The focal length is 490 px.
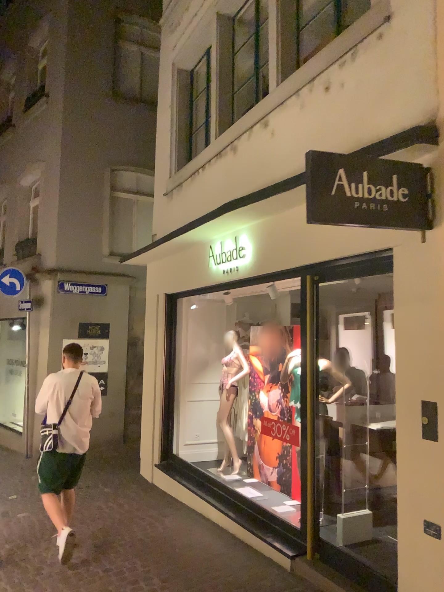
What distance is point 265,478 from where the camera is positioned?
4.55 metres

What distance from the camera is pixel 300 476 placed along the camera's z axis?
150 inches

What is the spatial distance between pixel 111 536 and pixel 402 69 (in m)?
4.27

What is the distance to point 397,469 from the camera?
9.22ft

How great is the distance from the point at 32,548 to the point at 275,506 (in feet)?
6.79

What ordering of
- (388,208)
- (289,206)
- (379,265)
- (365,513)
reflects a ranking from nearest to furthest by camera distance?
(388,208)
(379,265)
(289,206)
(365,513)

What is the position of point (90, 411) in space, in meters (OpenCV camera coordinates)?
(-1.17, 1.09, 4.41)

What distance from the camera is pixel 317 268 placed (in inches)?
149

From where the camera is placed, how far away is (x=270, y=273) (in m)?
4.22

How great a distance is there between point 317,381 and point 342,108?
2.08m

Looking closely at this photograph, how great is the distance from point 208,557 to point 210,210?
2.96 meters

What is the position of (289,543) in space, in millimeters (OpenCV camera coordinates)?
(530, 1981, 3842)

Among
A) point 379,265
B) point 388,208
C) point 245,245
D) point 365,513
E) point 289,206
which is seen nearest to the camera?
point 388,208

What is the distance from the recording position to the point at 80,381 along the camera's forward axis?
14.3 feet

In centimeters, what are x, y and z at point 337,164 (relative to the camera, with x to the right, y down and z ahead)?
(61, -65, 256)

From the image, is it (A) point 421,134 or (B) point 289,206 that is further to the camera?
(B) point 289,206

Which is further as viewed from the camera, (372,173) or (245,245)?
(245,245)

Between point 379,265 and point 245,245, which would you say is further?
point 245,245

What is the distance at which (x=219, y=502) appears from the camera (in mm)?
4887

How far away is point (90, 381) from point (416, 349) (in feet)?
9.40

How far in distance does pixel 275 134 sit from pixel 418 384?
2.50 m

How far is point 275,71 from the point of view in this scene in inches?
173

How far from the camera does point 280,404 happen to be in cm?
457
